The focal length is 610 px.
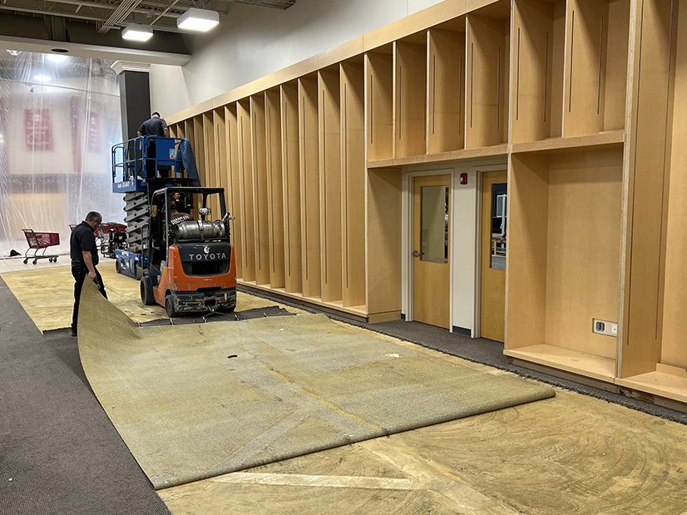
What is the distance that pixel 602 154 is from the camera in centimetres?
594

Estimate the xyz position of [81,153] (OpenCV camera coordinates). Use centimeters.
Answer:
(-855, -340, 1966)

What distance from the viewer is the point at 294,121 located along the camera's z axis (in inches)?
405

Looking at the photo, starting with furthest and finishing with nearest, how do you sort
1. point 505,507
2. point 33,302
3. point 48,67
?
point 48,67 > point 33,302 > point 505,507

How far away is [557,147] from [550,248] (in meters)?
1.21

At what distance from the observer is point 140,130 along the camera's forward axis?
11274 millimetres

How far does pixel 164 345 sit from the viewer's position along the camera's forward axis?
7.02 metres

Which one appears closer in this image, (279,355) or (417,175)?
(279,355)

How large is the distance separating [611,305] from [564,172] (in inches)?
55.0

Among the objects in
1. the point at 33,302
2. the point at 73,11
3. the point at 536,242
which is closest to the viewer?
the point at 536,242

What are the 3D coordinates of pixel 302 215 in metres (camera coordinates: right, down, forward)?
(-0.67, -0.66, 9.82)

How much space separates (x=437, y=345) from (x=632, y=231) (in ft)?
8.71

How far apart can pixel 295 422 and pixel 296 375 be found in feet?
4.09

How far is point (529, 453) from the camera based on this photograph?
4108mm

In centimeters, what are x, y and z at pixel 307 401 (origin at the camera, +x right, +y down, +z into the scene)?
(-30, 120, 505)

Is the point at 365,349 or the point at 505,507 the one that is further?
the point at 365,349

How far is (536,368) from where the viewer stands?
20.0ft

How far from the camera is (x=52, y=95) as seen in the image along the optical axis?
19212mm

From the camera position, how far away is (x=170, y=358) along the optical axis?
21.3 feet

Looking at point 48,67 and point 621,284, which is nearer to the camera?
point 621,284

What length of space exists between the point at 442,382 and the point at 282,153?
234 inches

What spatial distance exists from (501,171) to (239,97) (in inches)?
239

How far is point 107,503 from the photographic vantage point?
11.2 feet
